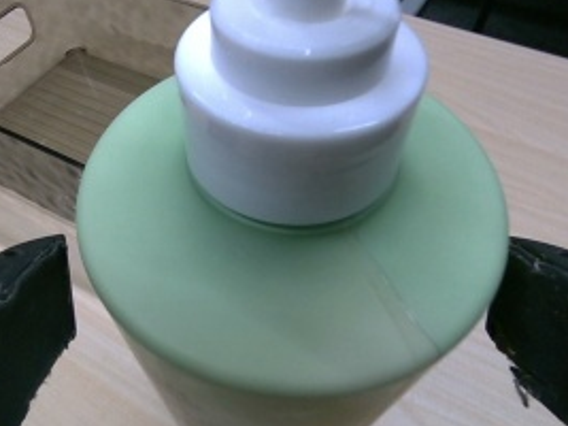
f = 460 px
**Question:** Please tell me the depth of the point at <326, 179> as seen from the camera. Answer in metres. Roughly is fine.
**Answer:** 0.06

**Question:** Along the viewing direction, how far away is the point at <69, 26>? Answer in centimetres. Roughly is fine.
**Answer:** 38

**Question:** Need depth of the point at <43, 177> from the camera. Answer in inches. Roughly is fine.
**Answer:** 10

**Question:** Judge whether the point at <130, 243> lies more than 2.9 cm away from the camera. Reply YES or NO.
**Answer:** YES.

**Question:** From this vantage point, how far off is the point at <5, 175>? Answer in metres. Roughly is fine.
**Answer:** 0.28

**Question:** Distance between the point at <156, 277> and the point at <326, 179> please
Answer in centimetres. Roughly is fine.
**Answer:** 3

